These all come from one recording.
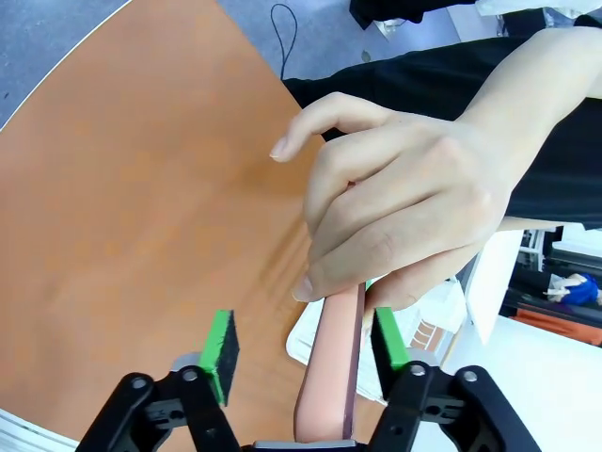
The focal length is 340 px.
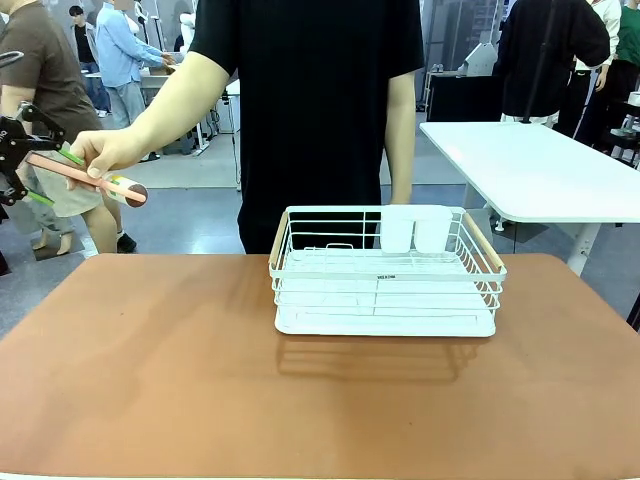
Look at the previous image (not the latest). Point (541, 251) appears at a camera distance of 3.22 meters.
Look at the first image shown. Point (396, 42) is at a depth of 1.99 meters.
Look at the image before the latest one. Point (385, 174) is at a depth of 0.16 meters.
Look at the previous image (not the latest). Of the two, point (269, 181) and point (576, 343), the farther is point (576, 343).
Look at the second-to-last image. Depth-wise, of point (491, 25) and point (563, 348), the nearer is point (563, 348).
